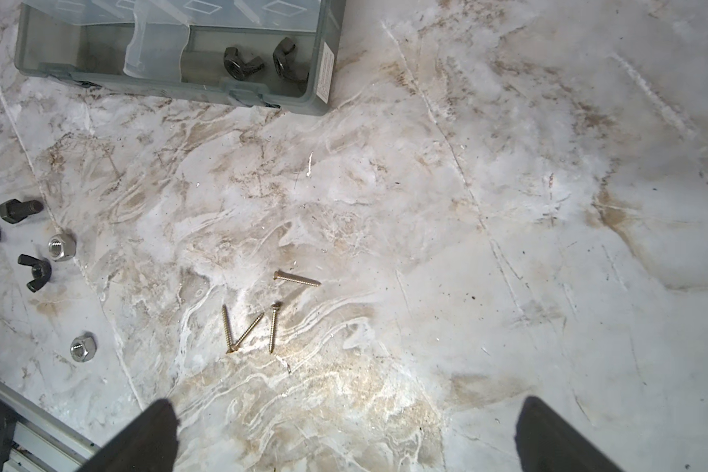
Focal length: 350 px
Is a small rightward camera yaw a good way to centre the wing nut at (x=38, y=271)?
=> No
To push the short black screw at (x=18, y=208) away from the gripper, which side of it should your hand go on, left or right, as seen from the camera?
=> Right
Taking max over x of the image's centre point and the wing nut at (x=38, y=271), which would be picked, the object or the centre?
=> The centre
